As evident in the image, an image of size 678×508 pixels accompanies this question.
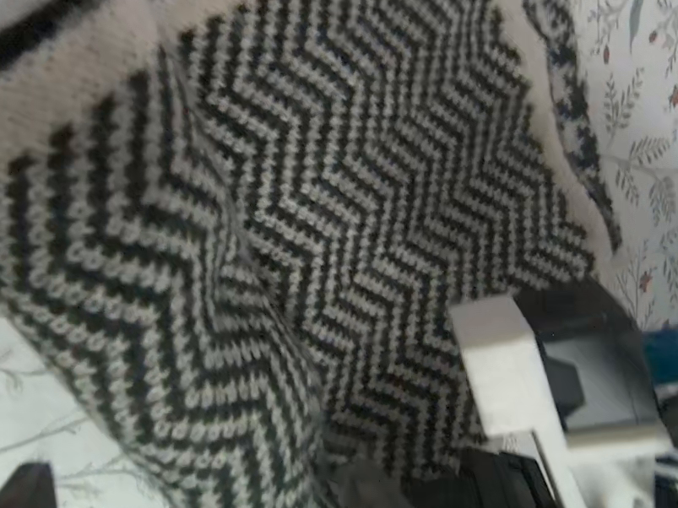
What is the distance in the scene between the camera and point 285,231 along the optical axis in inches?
8.85

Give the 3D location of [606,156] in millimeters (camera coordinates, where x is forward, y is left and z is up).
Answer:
(358, -146, 55)

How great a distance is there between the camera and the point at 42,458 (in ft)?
0.60

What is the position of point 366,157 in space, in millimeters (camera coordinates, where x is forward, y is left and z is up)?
(242, -9, 39)

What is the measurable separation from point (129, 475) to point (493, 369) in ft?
0.43

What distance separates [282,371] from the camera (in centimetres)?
20.3

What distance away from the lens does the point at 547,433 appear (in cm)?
16.6

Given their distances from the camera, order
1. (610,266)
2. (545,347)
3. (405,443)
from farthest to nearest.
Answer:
(610,266) → (405,443) → (545,347)

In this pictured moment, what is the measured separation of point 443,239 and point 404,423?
79 millimetres

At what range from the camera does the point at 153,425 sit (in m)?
0.17

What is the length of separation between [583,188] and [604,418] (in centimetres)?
20.4

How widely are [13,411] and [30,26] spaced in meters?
0.12

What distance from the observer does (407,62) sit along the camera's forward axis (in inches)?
9.70

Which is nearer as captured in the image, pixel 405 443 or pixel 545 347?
pixel 545 347

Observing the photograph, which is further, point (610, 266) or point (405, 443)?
point (610, 266)

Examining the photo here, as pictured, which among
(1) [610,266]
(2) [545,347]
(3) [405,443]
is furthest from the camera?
(1) [610,266]

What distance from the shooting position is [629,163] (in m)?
0.37

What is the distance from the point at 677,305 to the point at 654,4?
0.635 ft

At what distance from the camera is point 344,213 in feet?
0.79

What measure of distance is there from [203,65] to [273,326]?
9.0 centimetres

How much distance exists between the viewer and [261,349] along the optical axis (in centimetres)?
19.3

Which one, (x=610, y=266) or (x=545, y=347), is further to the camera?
(x=610, y=266)

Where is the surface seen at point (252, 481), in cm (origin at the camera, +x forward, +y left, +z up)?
(19.1, 3.0, -6.7)
